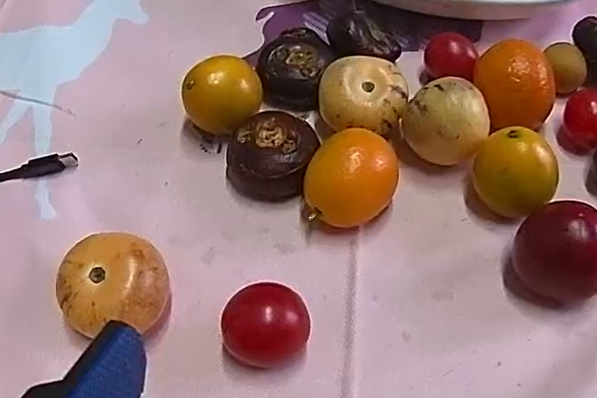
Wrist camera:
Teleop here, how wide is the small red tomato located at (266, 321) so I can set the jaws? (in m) 0.030m.
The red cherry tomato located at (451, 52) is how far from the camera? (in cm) 27.6cm.
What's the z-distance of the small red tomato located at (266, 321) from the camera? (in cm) 17.7cm.
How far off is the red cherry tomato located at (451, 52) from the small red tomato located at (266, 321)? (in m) 0.166m.
